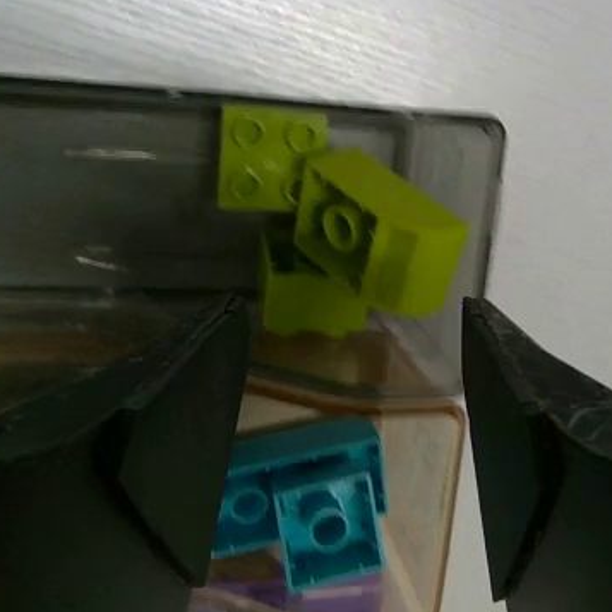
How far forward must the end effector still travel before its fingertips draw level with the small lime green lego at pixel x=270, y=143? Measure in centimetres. 6.8 centimetres
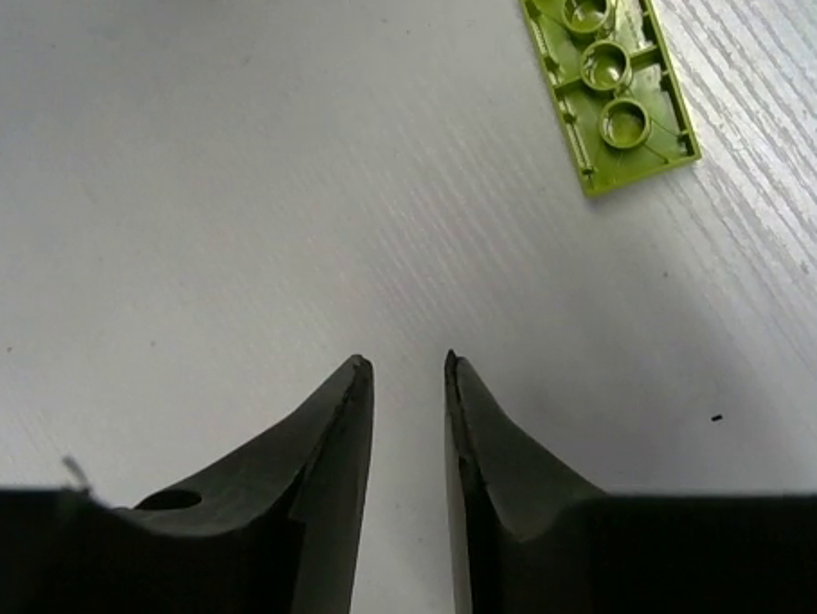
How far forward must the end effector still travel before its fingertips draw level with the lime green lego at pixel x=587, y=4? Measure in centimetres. 10.1 centimetres
